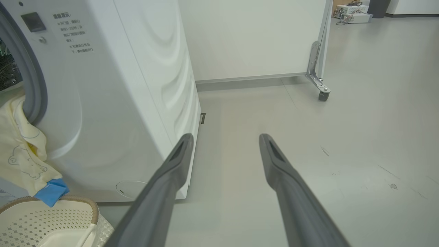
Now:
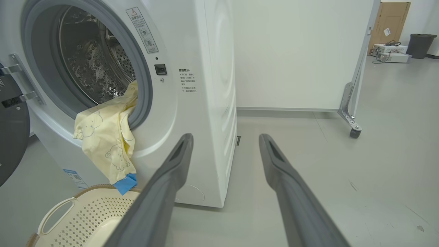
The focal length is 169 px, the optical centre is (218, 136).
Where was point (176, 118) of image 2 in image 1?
[81, 98]
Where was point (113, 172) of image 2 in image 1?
[27, 181]
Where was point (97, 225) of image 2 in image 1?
[35, 244]
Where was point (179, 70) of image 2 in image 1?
[55, 16]
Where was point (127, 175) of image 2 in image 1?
[48, 182]
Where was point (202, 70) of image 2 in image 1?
[90, 12]
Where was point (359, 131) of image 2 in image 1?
[328, 93]
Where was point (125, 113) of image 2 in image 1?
[19, 100]
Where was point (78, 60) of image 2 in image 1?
out of view
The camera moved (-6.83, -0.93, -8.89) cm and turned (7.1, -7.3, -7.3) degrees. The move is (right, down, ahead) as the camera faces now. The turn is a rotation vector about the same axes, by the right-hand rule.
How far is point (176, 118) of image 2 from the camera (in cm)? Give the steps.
Match in image 1: (81, 98)
Lens distortion: small
Corrected for the turn = (81, 98) rotated by (-7.1, 7.3, 7.3) degrees = (120, 108)
Shift in x = 120 - 176 = -56 px
Pixels from centre = 120 - 218 = -98 px
Depth = (focal length * move right - pixels from centre * move ahead) / shift = (169 * (-6.83) - (-98) * (-8.89)) / (-56) = (-1154.27 - 871.22) / (-56) = -2025.49 / (-56) = 36.2 cm
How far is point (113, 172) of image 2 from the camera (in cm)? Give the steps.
Match in image 1: (27, 181)
Lens distortion: too large to triangulate
Estimated depth: about 44.2 cm
